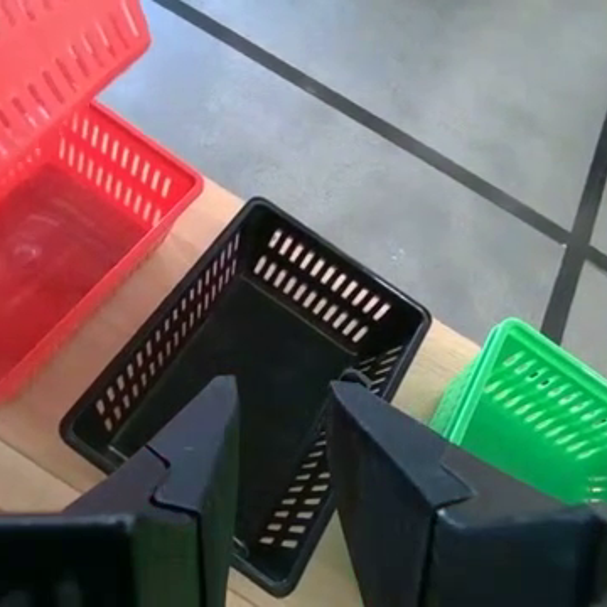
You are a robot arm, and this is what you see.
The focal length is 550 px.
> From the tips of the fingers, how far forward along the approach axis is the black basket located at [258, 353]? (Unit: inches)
Still 7.4 inches.
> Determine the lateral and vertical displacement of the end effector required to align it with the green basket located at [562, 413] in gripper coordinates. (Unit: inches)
Shift 6.6 inches right and 4.1 inches down.
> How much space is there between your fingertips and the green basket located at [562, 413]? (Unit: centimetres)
25.5 centimetres from the fingertips.
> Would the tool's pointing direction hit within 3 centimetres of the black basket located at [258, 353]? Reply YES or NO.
NO
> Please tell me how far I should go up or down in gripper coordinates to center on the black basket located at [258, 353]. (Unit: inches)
It's 3.1 inches down.
